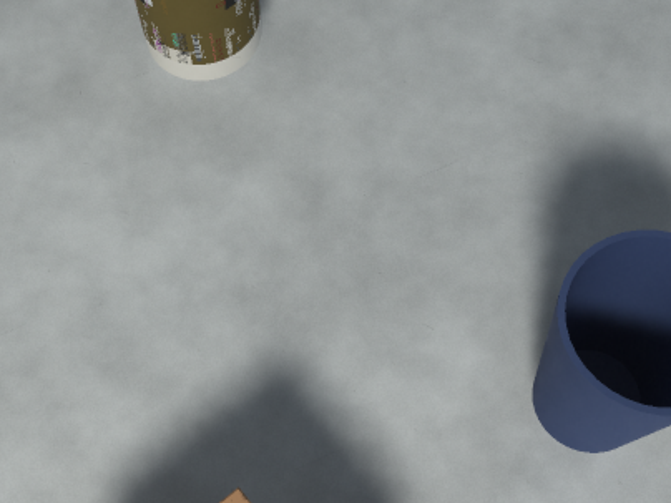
Estimate depth: pixel (547, 346). (Unit: millimeters)
Answer:
417 mm
Compared with pixel (552, 35), is the cup at (643, 341) farther from the camera? (Y/N)
Answer:
N
How much distance separates the camera from pixel (87, 463), in millimeters?
Answer:
462 mm
I want to know how far pixel (492, 229) is from the camera. (Unit: millimeters)
Answer:
518 mm
Can you measure pixel (552, 35) to the cup at (643, 341), in millimeters?
Answer:
198 mm
